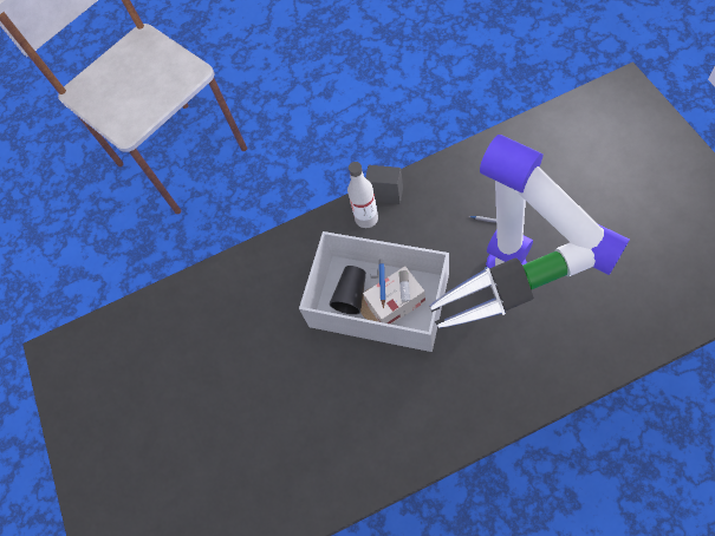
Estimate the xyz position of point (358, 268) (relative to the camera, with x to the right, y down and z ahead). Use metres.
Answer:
(0.003, 0.001, 1.535)

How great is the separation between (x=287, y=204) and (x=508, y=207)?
1.512m

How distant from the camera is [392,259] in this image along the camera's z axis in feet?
5.103

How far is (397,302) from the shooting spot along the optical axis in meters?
1.476

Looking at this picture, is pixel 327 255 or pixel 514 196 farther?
pixel 327 255

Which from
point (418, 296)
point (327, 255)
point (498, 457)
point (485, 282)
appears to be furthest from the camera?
point (498, 457)

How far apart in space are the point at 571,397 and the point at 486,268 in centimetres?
46.9

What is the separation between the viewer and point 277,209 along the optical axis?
2568mm

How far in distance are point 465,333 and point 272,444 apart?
19.90 inches

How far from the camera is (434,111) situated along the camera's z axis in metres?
2.675

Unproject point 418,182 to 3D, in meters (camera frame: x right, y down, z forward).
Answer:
(0.161, -0.224, 1.693)

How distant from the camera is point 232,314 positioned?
1.599 metres

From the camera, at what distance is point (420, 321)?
60.04 inches

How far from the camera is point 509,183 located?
1.047m

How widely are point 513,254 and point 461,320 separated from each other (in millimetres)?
339

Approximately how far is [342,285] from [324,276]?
0.088m

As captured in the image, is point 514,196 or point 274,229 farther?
point 274,229

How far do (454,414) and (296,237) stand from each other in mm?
599

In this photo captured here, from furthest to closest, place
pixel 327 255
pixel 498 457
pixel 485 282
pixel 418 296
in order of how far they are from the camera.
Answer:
pixel 498 457
pixel 327 255
pixel 418 296
pixel 485 282

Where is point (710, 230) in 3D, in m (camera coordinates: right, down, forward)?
(0.841, -0.089, 1.532)

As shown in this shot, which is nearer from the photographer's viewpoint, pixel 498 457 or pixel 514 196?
pixel 514 196

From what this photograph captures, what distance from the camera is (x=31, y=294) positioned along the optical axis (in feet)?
8.350

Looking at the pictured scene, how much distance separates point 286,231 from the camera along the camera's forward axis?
168.0 cm
